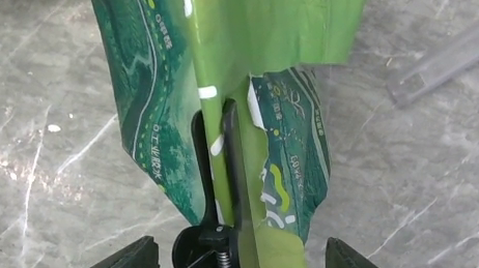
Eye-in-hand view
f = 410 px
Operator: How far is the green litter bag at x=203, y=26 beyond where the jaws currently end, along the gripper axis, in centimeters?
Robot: 2.8 centimeters
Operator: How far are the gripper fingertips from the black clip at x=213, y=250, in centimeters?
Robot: 1.6 centimeters
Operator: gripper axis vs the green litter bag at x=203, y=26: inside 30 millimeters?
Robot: No
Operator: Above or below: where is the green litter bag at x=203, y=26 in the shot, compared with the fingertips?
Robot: Above
